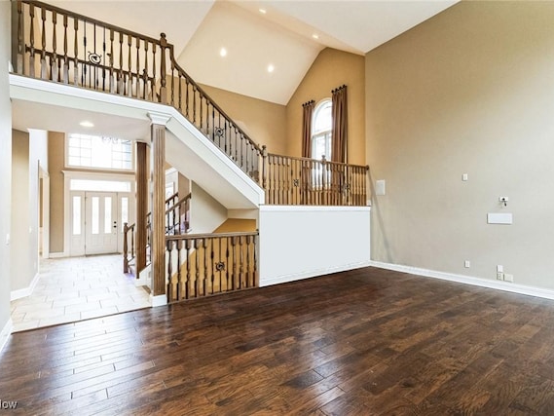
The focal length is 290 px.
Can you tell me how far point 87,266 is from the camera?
7.09m

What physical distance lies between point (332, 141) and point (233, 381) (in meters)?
6.85

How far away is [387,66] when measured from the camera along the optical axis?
6534mm

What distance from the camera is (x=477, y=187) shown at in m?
5.10

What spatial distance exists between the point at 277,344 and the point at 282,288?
211 centimetres

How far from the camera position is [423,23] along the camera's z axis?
19.3ft

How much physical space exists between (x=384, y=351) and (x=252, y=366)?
1242mm

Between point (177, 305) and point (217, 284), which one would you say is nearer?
point (177, 305)

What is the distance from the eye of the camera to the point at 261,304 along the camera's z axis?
13.4 feet

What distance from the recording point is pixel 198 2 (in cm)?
574

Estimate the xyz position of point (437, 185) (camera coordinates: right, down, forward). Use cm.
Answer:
(317, -44, 566)

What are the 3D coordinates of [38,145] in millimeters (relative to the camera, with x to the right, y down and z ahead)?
(-4696, -1227, 5575)

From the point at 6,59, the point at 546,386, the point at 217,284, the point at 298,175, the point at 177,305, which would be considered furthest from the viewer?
the point at 298,175

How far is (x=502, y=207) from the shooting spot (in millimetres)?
4796

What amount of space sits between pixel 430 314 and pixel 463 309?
1.89 feet

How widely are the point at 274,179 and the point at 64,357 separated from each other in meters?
3.88

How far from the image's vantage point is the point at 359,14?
5.67 meters

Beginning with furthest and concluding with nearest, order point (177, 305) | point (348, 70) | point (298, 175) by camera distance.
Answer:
point (348, 70) > point (298, 175) > point (177, 305)

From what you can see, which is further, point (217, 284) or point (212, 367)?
point (217, 284)

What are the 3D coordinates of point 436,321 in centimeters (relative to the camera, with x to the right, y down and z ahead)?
(190, 136, 342)

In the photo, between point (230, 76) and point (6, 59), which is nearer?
point (6, 59)

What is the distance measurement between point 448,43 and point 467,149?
2113 millimetres

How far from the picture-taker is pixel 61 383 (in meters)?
2.19
